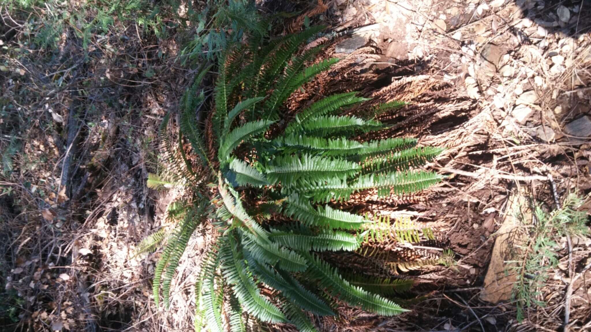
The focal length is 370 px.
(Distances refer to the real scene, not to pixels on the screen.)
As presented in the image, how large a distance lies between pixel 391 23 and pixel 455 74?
0.65 meters

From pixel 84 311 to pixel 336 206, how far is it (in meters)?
2.67

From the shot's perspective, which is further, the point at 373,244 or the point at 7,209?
the point at 7,209

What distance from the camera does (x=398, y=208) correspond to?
97.7 inches

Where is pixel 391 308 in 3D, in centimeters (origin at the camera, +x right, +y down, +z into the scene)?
(54, 81, 209)

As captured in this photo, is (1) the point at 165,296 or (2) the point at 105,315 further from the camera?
(2) the point at 105,315

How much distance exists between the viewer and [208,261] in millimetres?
2770

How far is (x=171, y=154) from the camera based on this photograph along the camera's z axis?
2.57m

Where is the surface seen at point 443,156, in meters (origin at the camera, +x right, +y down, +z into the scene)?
(1.03, -0.07, 2.56)

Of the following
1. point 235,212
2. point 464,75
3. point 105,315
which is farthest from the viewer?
point 105,315

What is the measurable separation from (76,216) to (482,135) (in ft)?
11.9

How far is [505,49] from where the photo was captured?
265 centimetres

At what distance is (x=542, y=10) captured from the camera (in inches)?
101

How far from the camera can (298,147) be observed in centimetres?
226

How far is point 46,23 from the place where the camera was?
3500 mm

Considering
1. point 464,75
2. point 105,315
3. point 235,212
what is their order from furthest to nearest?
point 105,315 > point 464,75 > point 235,212

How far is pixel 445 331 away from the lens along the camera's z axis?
248 cm

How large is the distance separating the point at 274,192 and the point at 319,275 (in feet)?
1.93

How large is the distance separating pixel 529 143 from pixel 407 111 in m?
0.85

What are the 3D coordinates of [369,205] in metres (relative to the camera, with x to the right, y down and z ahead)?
(0.49, 0.26, 2.45)

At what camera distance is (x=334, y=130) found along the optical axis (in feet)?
7.50

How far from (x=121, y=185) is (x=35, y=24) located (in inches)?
78.2

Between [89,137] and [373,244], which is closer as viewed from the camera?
[373,244]
